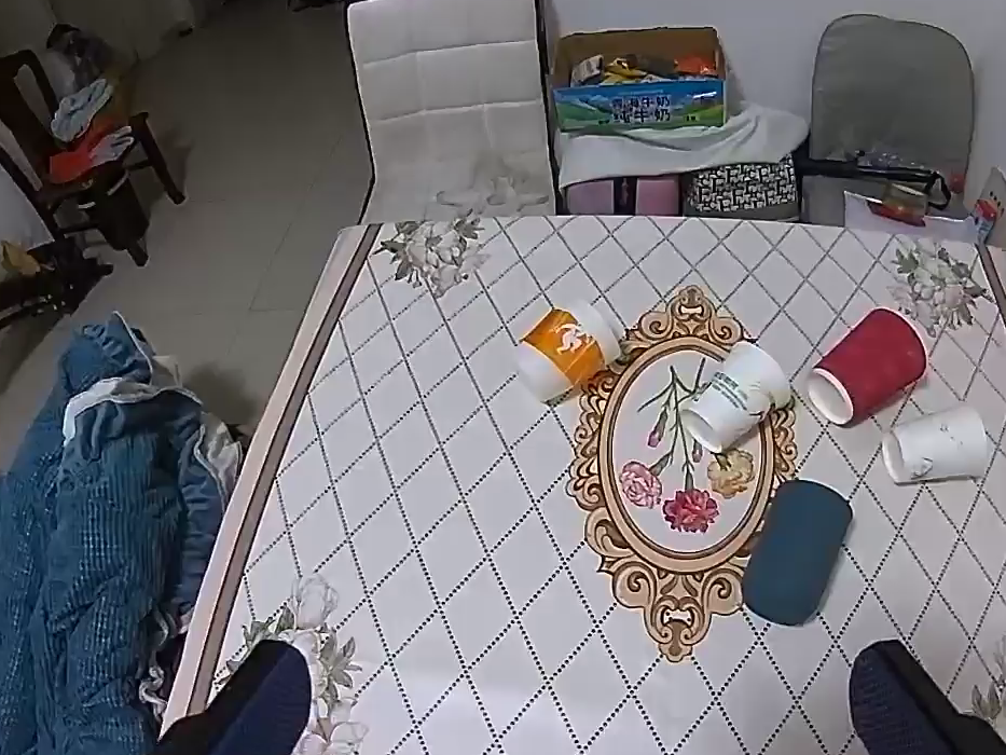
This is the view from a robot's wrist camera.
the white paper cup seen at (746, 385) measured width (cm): 5.9
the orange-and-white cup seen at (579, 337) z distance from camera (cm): 59.9
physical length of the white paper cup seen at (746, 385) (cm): 10.6
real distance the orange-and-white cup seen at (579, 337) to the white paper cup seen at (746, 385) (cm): 15.7
